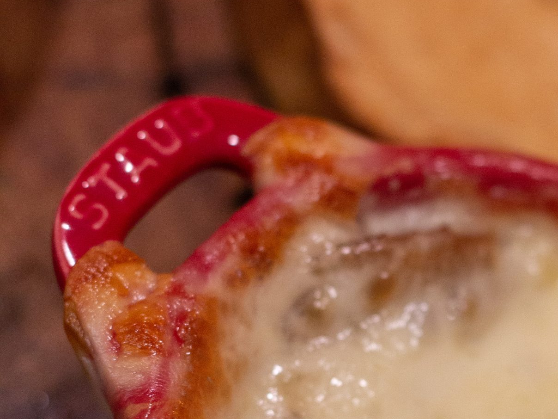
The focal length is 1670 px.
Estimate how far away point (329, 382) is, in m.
0.261
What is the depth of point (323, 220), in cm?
26.3
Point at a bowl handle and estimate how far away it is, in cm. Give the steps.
Position in the image: (149, 168)
Edges: (52, 239), (244, 102)
Size in pixels = sqrt((244 - 52)^2 + (239 - 102)^2) = 236 px
Physical size ≈ 3.6 cm
Depth = focal length * physical size / size in pixels = 1670 * 3.6 / 236 = 25.5 cm
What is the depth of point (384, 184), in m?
0.269
